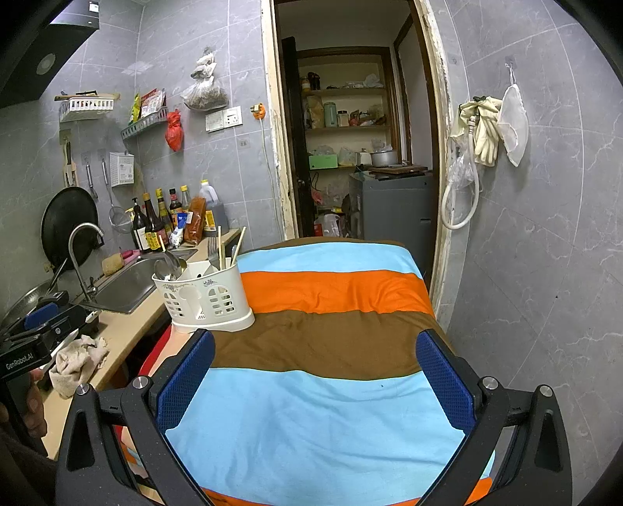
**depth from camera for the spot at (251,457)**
Its depth is about 0.204 m.

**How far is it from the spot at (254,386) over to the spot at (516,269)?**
About 0.840 m.

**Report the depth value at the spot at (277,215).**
Depth: 1.024 m.

